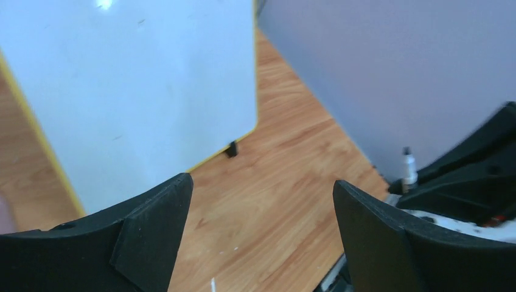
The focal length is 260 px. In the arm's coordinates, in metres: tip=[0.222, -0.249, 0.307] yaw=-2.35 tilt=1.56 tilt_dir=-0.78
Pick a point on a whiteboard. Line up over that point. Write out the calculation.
Whiteboard: at (133, 73)
Where the gripper would land: (166, 283)
Error right in the picture ~ -0.116 m
Error up in the picture ~ 0.185 m
Picture right, in the arm's axes = (cos(yaw), sin(yaw)) = (cos(-2.35), sin(-2.35)) = (-0.703, -0.711)
Picture up, in the arm's axes = (-sin(yaw), cos(yaw)) = (0.711, -0.703)
Move = error right * picture right + error up * picture up = -0.116 * (-0.703, -0.711) + 0.185 * (0.711, -0.703) = (0.213, -0.048) m
Target = tip + move = (0.222, -0.249) + (0.213, -0.048) = (0.435, -0.297) m
Length of the move = sqrt(0.213**2 + (-0.048)**2) = 0.218 m
Lined up to begin with (within 0.02 m)? 0.218 >= 0.02, so no
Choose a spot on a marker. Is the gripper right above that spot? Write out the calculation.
Marker: at (409, 180)
Where the gripper would land: (166, 283)
Error right in the picture ~ 0.150 m
Error up in the picture ~ 0.049 m
Picture right, in the arm's axes = (cos(yaw), sin(yaw)) = (cos(-2.35), sin(-2.35)) = (-0.703, -0.711)
Picture up, in the arm's axes = (-sin(yaw), cos(yaw)) = (0.711, -0.703)
Move = error right * picture right + error up * picture up = 0.150 * (-0.703, -0.711) + 0.049 * (0.711, -0.703) = (-0.071, -0.141) m
Target = tip + move = (0.222, -0.249) + (-0.071, -0.141) = (0.151, -0.390) m
Length of the move = sqrt((-0.071)**2 + (-0.141)**2) = 0.158 m
Lined up (within 0.02 m)? 0.158 >= 0.02, so no
